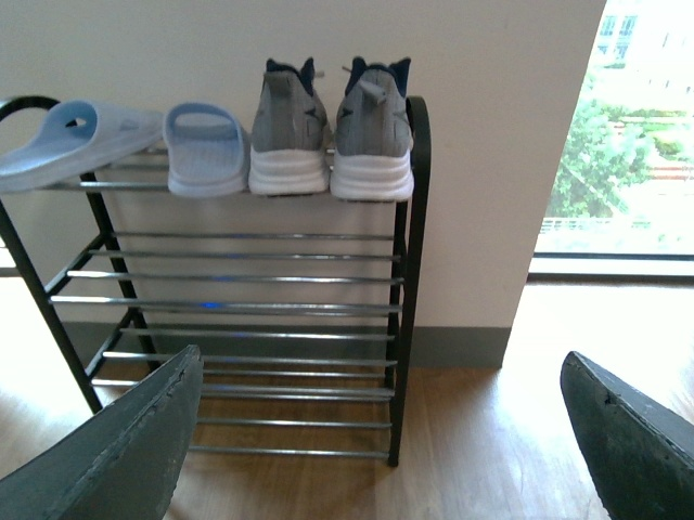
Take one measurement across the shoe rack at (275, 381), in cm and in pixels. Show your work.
Actual size ≈ 47.4 cm
Edge pixels: (11, 253), (418, 282)
Size in the image = sqrt((418 - 11)^2 + (282 - 253)^2) = 408 px
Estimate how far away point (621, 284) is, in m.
1.220
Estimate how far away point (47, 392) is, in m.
0.844
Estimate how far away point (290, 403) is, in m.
0.842
